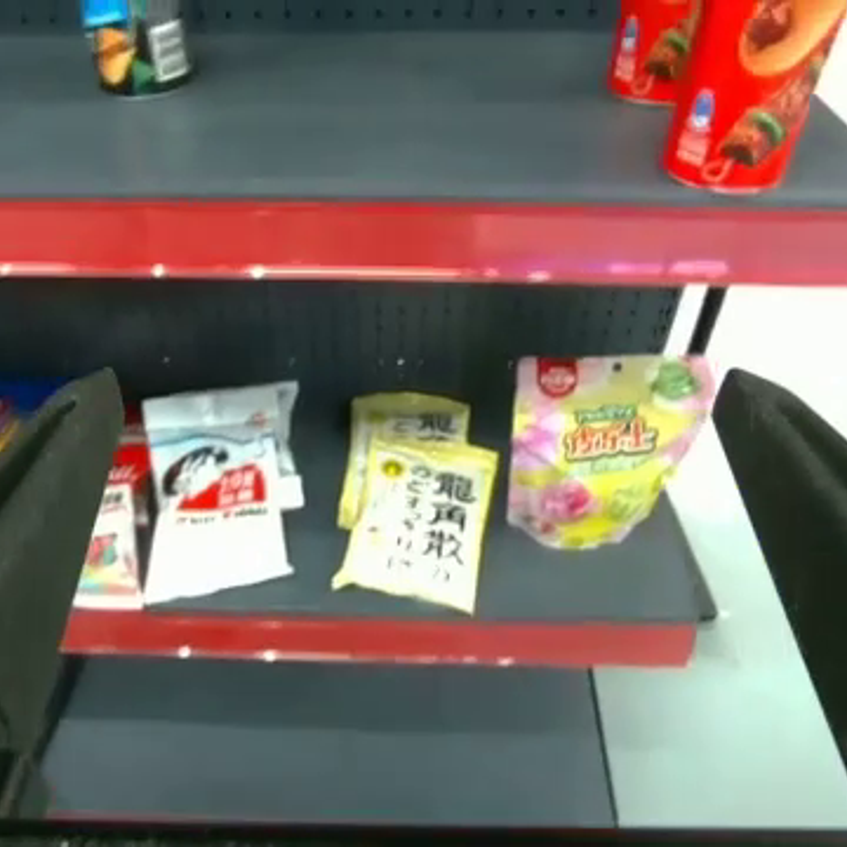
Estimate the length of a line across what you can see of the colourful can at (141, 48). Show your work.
Actual size ~ 6.0 cm
Endpoints: (92, 48), (187, 48)
Apparent size = 187 - 92 = 95 px
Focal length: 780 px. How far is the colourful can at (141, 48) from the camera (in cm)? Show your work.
Distance from the camera = focal length * actual size / apparent size = 780 * 6.0 / 95 = 49.3 cm
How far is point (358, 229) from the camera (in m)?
0.41
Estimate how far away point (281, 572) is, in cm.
72.9
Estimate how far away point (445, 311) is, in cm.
81.7
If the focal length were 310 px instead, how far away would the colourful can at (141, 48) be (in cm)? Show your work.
Distance from the camera = focal length * actual size / apparent size = 310 * 6.0 / 95 = 19.6 cm
